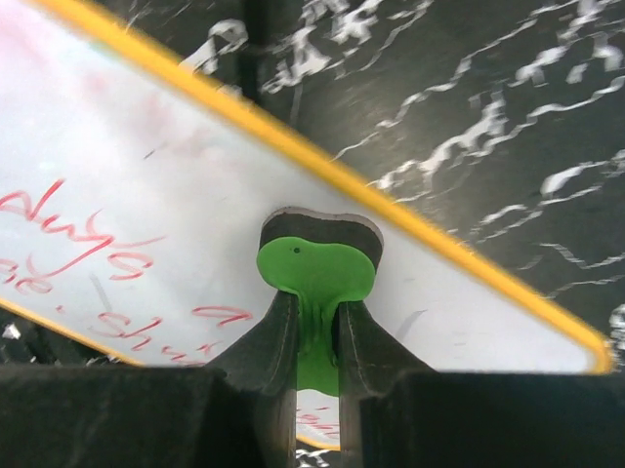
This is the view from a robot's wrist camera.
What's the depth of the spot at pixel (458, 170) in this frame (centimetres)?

26.5 cm.

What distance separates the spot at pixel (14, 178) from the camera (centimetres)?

17.7 cm.

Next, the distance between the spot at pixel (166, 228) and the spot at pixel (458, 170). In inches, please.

7.1 in.

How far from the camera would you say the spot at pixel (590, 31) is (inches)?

9.8 in.

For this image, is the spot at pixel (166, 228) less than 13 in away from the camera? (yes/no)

Yes.

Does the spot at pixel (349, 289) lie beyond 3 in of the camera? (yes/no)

Yes.

